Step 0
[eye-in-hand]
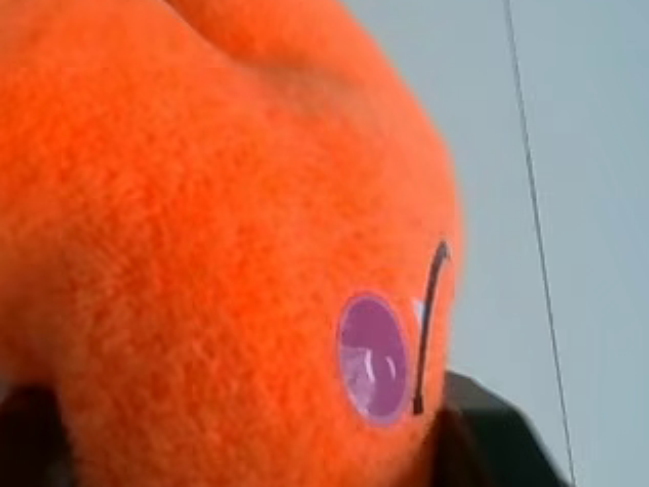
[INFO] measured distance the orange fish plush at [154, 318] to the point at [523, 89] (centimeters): 22
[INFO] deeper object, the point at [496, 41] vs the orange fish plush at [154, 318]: point at [496, 41]
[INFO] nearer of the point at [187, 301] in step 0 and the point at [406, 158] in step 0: point at [187, 301] in step 0
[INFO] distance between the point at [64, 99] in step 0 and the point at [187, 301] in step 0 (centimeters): 2
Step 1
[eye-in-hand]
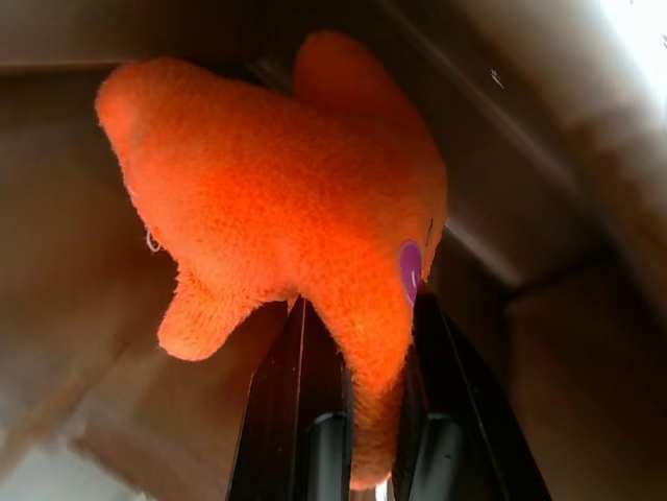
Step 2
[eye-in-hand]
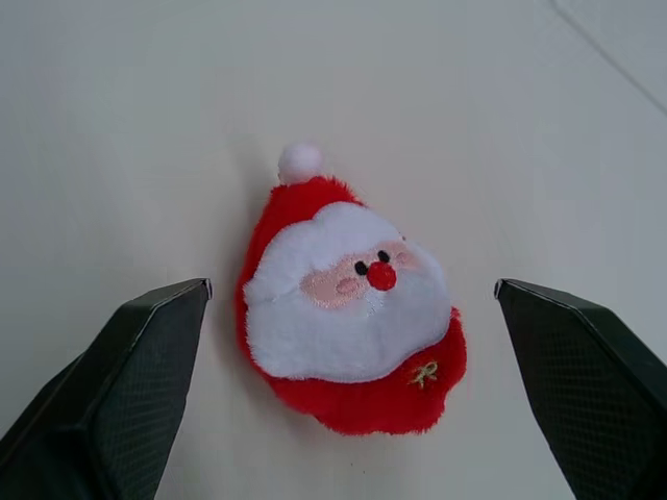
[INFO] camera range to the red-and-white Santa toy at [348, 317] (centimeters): 11
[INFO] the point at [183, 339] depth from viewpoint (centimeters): 8
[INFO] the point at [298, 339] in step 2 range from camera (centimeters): 11
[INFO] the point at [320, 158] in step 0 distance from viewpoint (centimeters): 8
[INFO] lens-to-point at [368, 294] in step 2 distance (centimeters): 12
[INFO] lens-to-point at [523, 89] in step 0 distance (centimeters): 27
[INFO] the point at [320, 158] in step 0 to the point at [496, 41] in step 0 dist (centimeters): 19
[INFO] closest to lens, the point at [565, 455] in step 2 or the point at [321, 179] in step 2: point at [565, 455] in step 2
